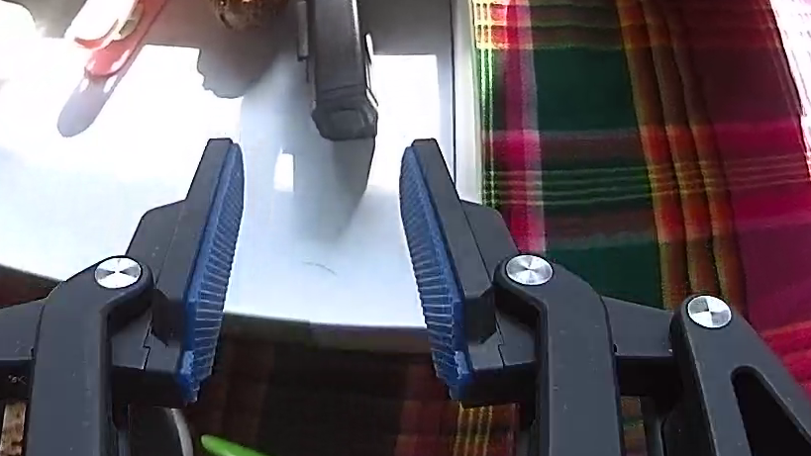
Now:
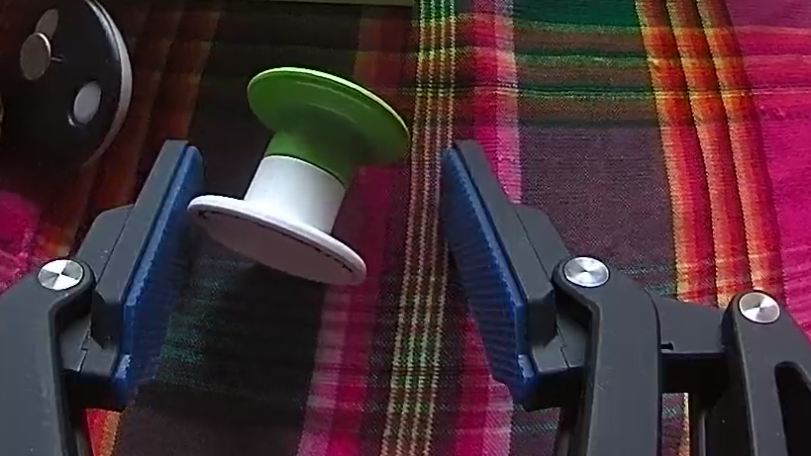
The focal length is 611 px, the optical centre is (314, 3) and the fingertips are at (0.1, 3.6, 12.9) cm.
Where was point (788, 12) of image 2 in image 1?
[805, 304]
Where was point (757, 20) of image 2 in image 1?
[773, 322]
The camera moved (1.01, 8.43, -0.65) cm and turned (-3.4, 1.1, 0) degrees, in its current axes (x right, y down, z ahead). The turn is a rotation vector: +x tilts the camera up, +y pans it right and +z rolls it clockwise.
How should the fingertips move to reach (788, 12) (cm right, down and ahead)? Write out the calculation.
Same point in image 1: (805, 304)
Lens distortion: too large to triangulate
Depth: about 14.3 cm
Right of the camera: about 14.3 cm
Down from the camera: about 0.3 cm
From the fingertips = (right, down, depth) - fingertips = (14.3, 0.3, 14.3) - (0.1, 3.6, 12.9) = (14.2, -3.3, 1.4) cm
Between the fingers? no
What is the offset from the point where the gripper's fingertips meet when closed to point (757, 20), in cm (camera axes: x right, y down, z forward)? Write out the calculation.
Same point in image 1: (773, 322)
Lens distortion: too large to triangulate
Depth: about 14.2 cm
Right of the camera: about 12.7 cm
Down from the camera: about 0.5 cm
From the fingertips = (right, down, depth) - fingertips = (12.7, 0.5, 14.2) - (0.1, 3.6, 12.9) = (12.6, -3.1, 1.3) cm
Between the fingers? no
